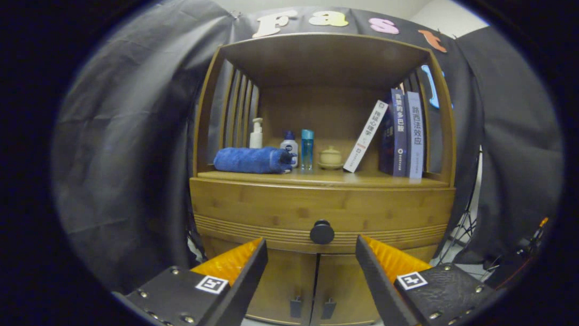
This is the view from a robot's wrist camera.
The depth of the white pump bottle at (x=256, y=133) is 0.589 m.
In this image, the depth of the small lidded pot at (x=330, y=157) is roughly 0.526 m.
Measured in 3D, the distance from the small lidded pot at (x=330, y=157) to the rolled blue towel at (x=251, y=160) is 0.257 m.
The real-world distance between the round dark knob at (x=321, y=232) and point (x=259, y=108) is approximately 0.610 m.
